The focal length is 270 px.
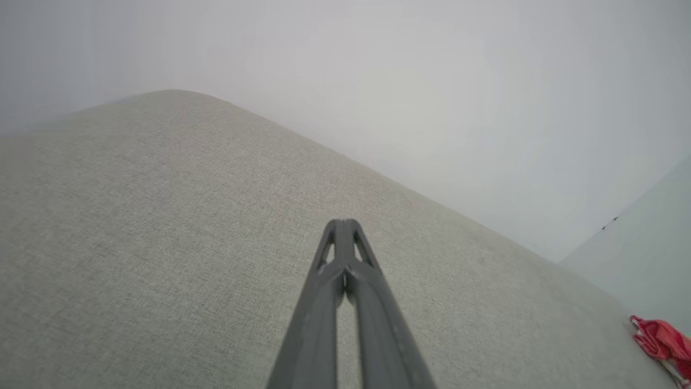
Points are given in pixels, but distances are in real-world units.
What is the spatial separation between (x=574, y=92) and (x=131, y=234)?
2.398 ft

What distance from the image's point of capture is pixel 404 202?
1.267ft

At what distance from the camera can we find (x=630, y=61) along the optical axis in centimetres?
46.7

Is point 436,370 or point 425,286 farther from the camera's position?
point 425,286

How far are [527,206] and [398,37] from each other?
515mm

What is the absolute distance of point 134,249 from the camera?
0.184m

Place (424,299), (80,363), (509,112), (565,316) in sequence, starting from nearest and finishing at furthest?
1. (80,363)
2. (424,299)
3. (565,316)
4. (509,112)

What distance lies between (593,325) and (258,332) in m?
0.417

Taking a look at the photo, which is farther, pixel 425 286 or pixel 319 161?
pixel 319 161

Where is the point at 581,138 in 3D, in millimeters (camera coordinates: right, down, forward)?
(514, -101, 559)

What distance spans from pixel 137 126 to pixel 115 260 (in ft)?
0.611

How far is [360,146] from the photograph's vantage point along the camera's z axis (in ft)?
1.986

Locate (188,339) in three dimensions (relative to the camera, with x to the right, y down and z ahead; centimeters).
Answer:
(-9.8, 9.7, 16.1)

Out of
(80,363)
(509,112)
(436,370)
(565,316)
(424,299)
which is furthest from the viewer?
(509,112)

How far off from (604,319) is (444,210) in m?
0.265

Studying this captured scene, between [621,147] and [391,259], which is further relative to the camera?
[621,147]

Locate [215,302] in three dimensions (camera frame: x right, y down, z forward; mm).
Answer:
(-90, 82, 182)

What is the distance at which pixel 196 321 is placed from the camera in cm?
16.9

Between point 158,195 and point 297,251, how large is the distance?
130 mm

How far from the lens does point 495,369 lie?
0.224m

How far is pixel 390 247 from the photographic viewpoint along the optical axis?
0.957ft

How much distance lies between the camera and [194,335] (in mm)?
164

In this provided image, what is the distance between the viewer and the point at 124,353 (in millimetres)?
145
